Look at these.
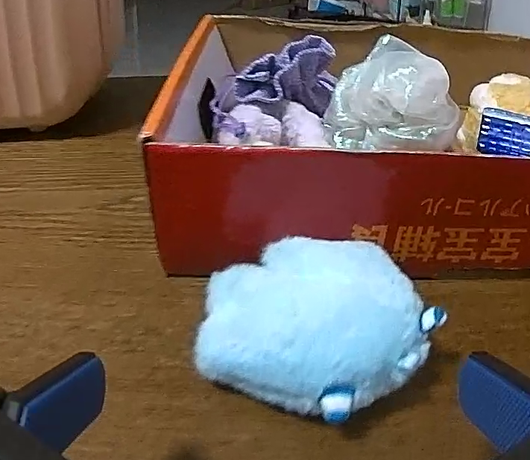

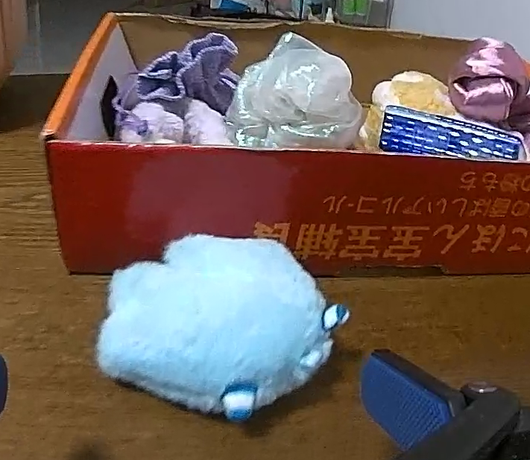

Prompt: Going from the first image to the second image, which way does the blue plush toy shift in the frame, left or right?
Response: Left.

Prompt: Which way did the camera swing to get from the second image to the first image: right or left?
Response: Left.

